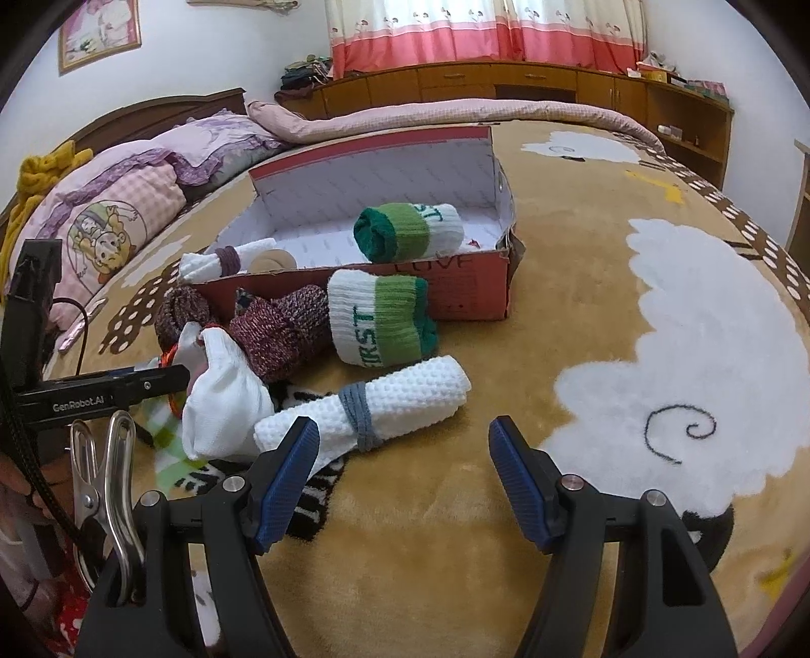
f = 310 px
In a NumPy image array indexed as img[row, col] with row 0 at the top, is the row index of the white waffle towel roll at (406, 401) larger than that of the green-white sock roll at (389, 232)?
[A] no [B] yes
Answer:
B
In a y-up frame laid over the photo, is the y component of the offset vector from the green-white sock roll at (389, 232) toward the white waffle towel roll at (406, 401) negative or positive?
[A] negative [B] positive
Answer:
A
